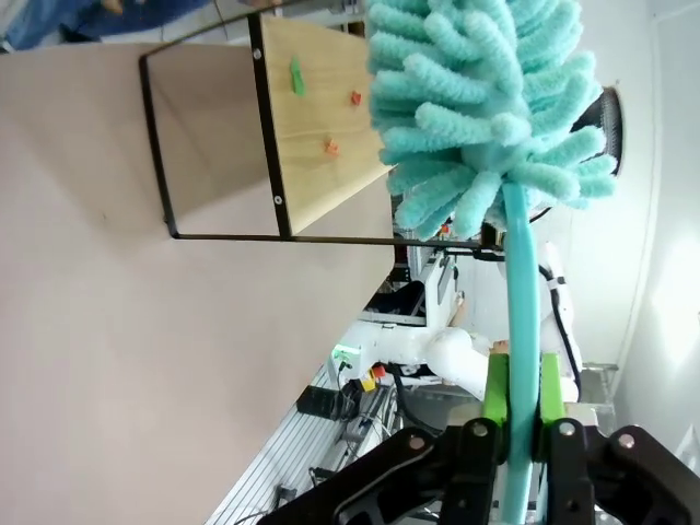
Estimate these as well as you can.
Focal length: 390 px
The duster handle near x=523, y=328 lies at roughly 11.1 cm from the camera.
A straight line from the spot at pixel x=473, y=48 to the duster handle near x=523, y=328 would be 9.0 cm long.
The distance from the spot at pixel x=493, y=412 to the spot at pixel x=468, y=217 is 6.0 cm.
